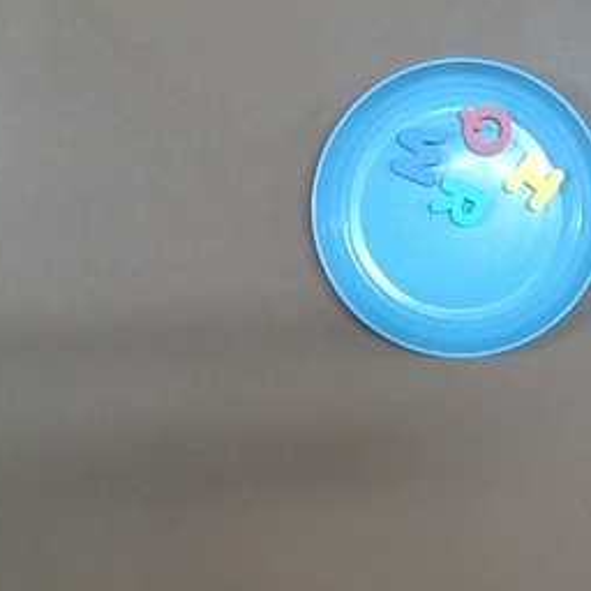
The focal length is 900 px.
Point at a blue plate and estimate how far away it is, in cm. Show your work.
Location: (462, 176)
Edges: (461, 58), (461, 356)
Size in the image = 356 − 58 = 298 px
Real size ≈ 19.7 cm
Distance = focal length × real size ÷ size in the image = 900 × 19.7 ÷ 298 = 59.5 cm
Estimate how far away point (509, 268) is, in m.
0.612
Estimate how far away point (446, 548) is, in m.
0.640
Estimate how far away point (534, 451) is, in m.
0.629
